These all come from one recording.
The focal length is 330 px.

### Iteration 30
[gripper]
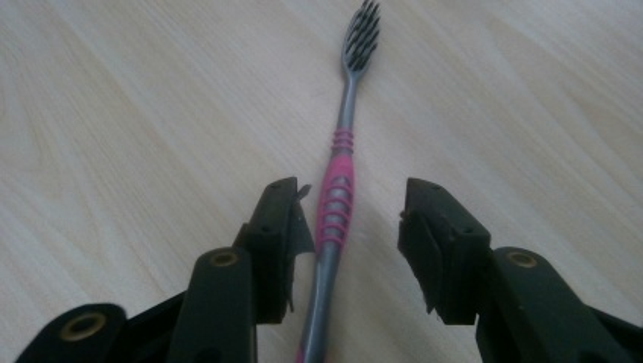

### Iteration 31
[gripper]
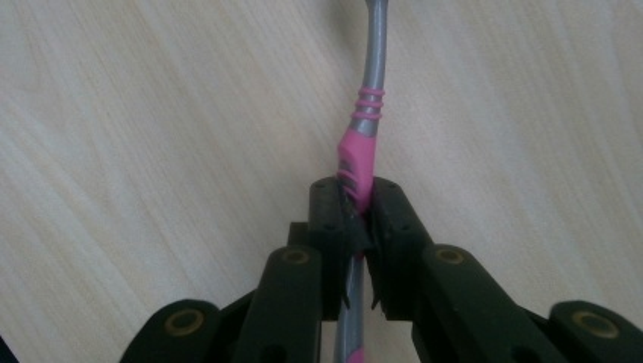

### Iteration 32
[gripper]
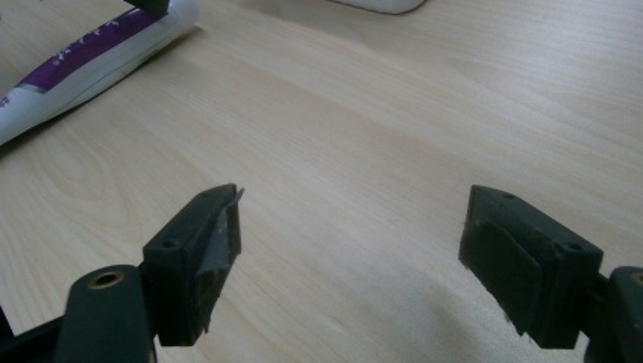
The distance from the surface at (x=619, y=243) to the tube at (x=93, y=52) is 313 millimeters.
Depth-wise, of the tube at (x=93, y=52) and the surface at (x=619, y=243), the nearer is the surface at (x=619, y=243).
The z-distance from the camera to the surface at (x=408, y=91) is 194 millimeters.
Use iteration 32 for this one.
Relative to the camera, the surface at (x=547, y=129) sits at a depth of 163 millimeters.
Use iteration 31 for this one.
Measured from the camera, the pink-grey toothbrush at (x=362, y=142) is 91 millimeters away.
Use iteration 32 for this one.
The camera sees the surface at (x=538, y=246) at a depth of 70 millimeters.
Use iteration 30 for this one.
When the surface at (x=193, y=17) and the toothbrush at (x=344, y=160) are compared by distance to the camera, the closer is the toothbrush at (x=344, y=160).
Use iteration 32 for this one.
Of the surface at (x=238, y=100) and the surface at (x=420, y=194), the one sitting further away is the surface at (x=238, y=100).
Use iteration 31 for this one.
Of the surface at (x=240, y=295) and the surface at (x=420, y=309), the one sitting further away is the surface at (x=240, y=295).
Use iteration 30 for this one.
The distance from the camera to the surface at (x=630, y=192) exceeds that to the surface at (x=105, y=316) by 76 millimeters.
